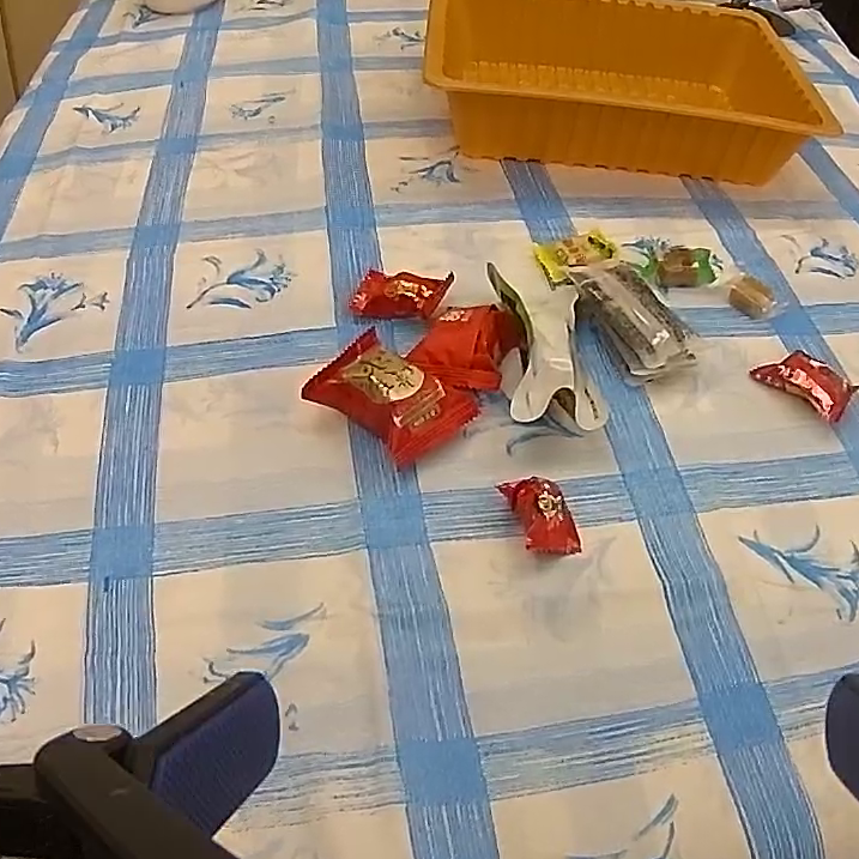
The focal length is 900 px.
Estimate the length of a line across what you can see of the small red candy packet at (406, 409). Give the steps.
True span ≈ 6.4 cm
Edges: (335, 359), (447, 439)
Span in the image = √((447 − 335)² + (439 − 359)²) = 138 px
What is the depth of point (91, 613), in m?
0.320
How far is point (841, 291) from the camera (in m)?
0.527
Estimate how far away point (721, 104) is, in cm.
67.8
